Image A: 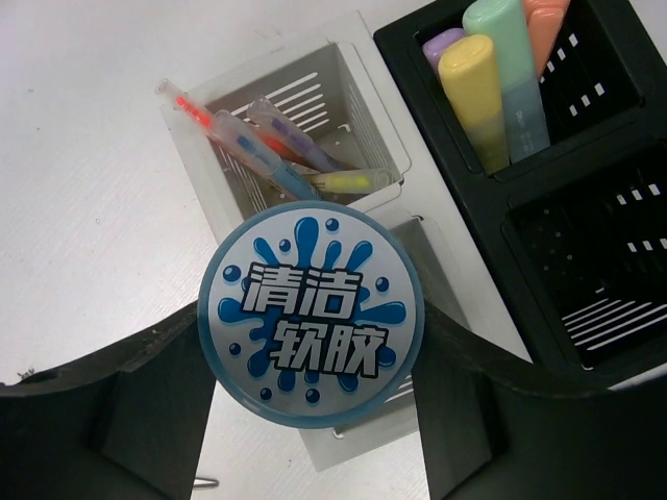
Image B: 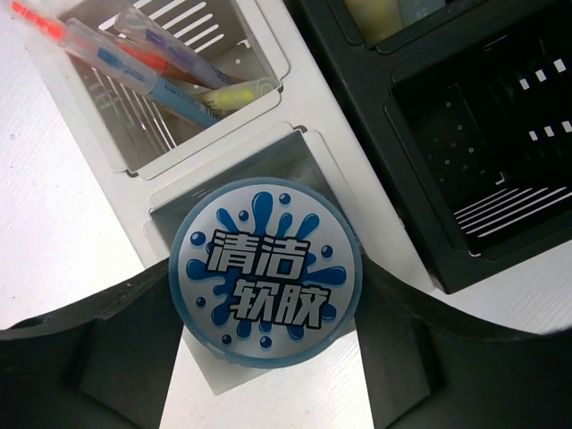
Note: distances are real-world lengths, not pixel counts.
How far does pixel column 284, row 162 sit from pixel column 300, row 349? around 80 mm
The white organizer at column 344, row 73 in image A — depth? around 193 mm
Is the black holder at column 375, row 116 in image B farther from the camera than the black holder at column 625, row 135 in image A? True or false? false
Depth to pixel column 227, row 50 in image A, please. around 328 mm
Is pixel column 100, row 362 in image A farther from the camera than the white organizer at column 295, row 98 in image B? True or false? false
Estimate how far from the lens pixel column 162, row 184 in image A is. around 328 mm
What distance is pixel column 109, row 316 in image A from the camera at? around 328 mm
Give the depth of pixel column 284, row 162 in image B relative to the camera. around 154 mm
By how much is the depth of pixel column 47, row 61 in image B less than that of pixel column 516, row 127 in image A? 68 mm
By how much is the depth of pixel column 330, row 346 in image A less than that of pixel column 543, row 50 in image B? 39 mm
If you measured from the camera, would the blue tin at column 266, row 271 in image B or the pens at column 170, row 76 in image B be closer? the blue tin
